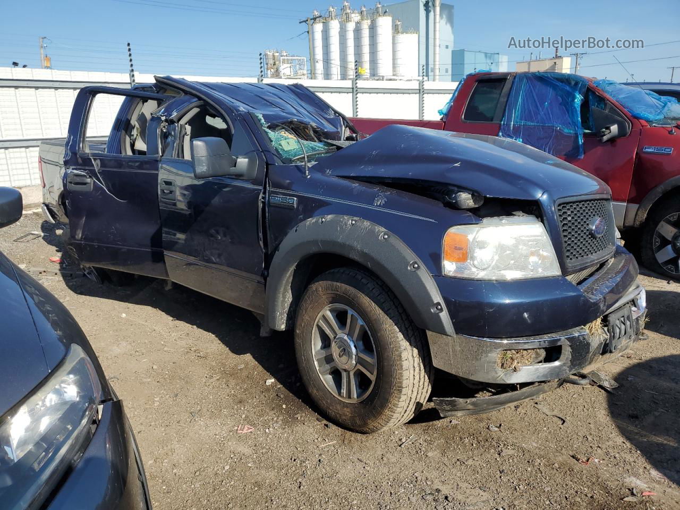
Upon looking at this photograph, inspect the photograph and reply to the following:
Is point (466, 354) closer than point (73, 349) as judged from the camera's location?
No

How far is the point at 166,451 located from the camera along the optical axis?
2.77 m

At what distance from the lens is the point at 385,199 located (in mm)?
2645

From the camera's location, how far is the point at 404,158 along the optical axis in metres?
2.83

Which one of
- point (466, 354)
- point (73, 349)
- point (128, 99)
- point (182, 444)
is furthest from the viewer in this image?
point (128, 99)

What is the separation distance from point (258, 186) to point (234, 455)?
152 centimetres

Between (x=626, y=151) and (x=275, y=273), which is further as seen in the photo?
(x=626, y=151)

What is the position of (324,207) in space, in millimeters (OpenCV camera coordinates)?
(-80, -252, 2848)

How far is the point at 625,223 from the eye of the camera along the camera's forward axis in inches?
218

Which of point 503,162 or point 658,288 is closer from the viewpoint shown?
point 503,162

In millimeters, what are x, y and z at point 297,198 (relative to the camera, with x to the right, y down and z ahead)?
(-237, -314, 3008)

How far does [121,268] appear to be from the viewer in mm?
4277

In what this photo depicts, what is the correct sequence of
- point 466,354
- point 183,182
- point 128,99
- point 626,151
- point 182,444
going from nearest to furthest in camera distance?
point 466,354 → point 182,444 → point 183,182 → point 128,99 → point 626,151

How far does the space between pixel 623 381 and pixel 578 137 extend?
3301 mm

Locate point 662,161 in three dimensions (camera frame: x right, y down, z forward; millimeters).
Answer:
(3157, -919, 5262)

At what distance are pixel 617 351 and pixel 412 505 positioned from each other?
1.30 m

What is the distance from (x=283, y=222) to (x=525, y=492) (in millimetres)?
1826

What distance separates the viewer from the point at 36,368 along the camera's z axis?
5.03 feet

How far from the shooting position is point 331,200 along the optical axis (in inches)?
112

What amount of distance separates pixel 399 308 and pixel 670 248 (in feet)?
13.1

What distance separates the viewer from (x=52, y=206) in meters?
5.82

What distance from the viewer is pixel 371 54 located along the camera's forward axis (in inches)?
1646

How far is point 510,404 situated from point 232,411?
5.11 ft
